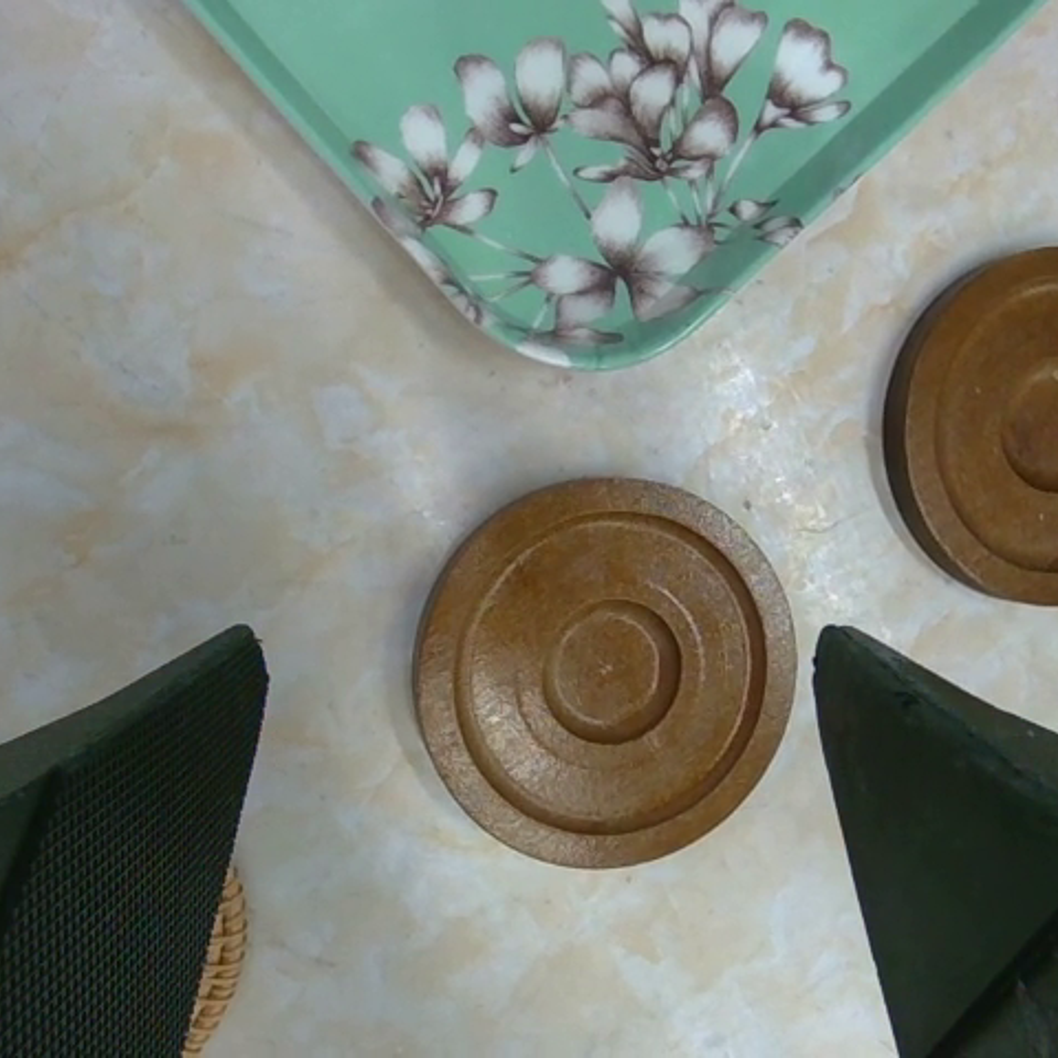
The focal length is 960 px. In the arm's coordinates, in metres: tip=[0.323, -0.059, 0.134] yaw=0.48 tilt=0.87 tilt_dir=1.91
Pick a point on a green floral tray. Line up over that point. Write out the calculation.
Green floral tray: pixel (589, 148)
Spot straight below the gripper: (470, 598)
Gap right in the image ≈ 0.032 m
Gap up in the image ≈ 0.123 m
Image right, in the arm's axes = (cos(yaw), sin(yaw)) = (cos(0.48), sin(0.48)) = (0.887, 0.462)
Image up, in the arm's axes = (-sin(yaw), cos(yaw)) = (-0.462, 0.887)
Move = gap right * image right + gap up * image up = 0.032 * (0.887, 0.462) + 0.123 * (-0.462, 0.887) = (-0.028, 0.124) m
Target = tip + move = (0.323, -0.059) + (-0.028, 0.124) = (0.295, 0.065) m
Length of the move = sqrt((-0.028)^2 + 0.124^2) = 0.127 m
Already lined up (within 0.02 m)? 0.127 >= 0.02, so no
